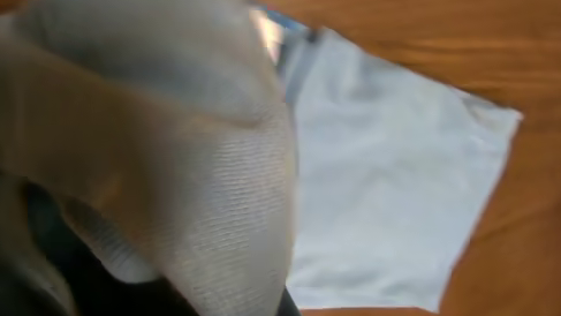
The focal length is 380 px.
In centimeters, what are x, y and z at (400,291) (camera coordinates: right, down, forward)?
(10.9, 12.2, 35.0)

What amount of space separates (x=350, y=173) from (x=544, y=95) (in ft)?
0.659

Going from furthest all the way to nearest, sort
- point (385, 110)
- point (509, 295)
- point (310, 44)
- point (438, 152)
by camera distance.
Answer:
point (509, 295), point (438, 152), point (385, 110), point (310, 44)

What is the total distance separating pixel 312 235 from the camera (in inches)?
11.64

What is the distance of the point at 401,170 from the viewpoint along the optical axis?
0.312m

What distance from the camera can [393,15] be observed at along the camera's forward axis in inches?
10.69

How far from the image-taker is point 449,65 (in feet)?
0.991

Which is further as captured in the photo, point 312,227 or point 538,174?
point 538,174

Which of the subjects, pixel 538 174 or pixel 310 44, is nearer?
pixel 310 44

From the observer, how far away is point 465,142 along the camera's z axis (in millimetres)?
331

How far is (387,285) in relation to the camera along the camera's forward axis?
342mm

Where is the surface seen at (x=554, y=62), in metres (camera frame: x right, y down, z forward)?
(0.237, -0.083, 0.344)

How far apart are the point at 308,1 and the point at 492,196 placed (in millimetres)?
253

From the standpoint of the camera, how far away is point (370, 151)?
0.969ft

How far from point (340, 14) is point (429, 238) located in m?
0.212

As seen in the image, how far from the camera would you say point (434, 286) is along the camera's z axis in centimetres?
36.7

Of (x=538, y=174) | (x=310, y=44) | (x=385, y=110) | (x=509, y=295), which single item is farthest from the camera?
(x=509, y=295)

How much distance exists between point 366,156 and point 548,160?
0.208 meters

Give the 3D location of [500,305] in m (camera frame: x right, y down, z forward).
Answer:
(0.234, 0.157, 0.414)

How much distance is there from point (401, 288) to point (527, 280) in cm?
16.9

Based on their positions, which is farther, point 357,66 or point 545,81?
point 545,81

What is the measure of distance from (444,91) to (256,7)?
166 mm

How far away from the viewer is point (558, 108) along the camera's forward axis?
363 mm
